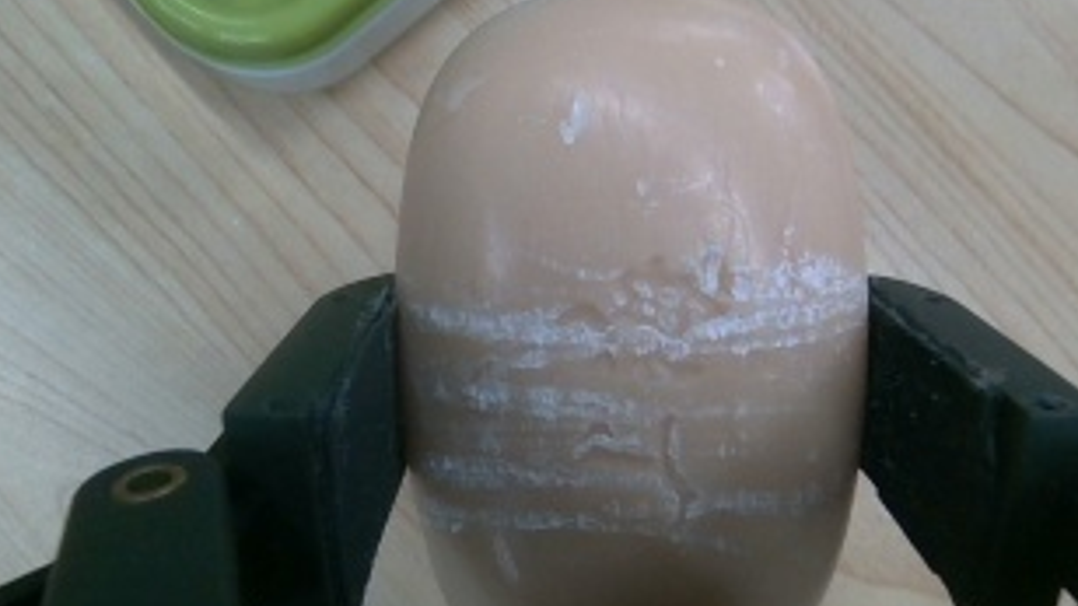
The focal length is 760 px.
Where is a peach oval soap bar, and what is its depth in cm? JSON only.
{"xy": [631, 274], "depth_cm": 7.1}
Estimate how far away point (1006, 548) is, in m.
0.070
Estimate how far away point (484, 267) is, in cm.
7.3
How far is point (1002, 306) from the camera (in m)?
0.179
